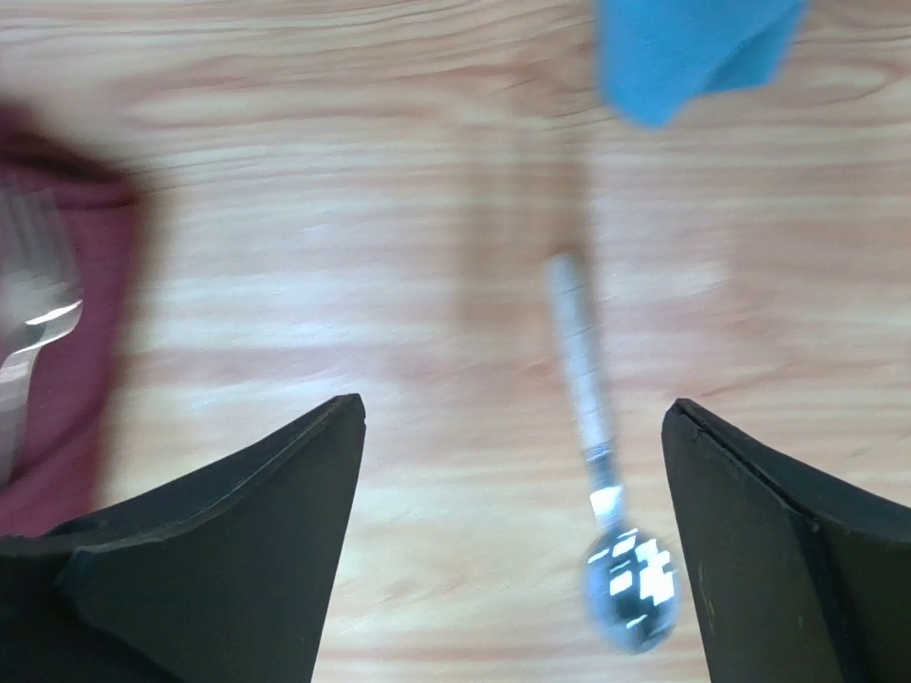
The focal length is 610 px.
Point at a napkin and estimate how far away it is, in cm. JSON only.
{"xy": [685, 48], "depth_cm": 18.3}
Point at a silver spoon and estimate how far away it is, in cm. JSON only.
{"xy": [630, 565], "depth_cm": 26.6}
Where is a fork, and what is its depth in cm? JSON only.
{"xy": [31, 297], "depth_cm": 21.2}
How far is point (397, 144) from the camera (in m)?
0.212
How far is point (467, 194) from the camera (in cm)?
21.8
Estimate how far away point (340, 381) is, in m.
0.239
